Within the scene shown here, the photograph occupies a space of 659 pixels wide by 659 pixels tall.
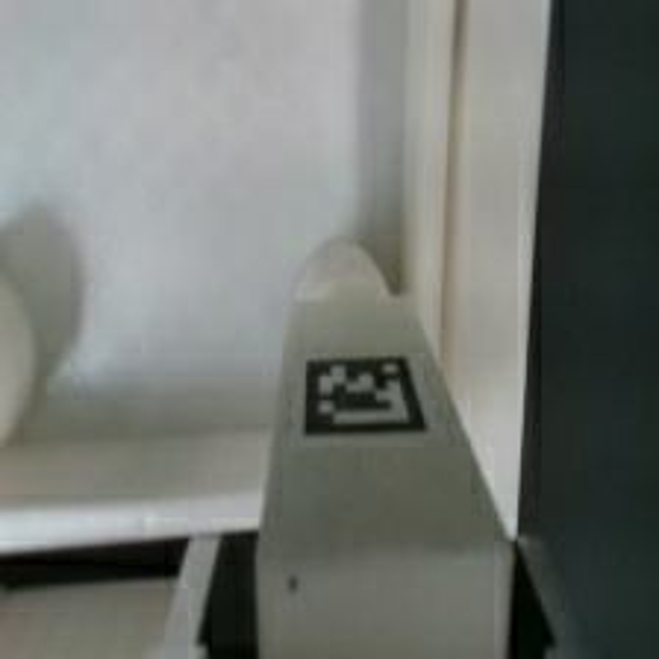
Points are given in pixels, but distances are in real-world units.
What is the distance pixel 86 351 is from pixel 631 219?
0.596ft

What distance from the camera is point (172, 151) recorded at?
0.144 meters

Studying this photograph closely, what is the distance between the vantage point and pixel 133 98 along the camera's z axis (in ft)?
0.464

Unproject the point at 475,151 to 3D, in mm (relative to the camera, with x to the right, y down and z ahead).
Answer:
(37, -26, 123)

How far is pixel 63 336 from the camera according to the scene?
0.497 feet

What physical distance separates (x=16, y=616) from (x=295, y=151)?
130mm

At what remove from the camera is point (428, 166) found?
0.122m

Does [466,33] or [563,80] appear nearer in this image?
[466,33]

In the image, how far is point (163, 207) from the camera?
14.7cm

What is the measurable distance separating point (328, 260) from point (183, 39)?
5.7cm

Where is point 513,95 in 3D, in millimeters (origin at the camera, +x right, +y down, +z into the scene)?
(46, -33, 121)

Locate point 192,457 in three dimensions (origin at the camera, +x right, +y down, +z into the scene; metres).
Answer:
(-0.045, 0.024, 0.149)

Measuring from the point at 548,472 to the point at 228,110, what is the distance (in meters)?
0.132

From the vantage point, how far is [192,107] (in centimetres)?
14.3

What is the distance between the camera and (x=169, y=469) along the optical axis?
0.144 m

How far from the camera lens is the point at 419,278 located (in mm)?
129

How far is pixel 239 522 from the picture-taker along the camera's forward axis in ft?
0.443

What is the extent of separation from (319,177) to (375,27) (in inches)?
1.20

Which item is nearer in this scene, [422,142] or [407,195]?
[422,142]

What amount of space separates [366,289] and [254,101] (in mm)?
49
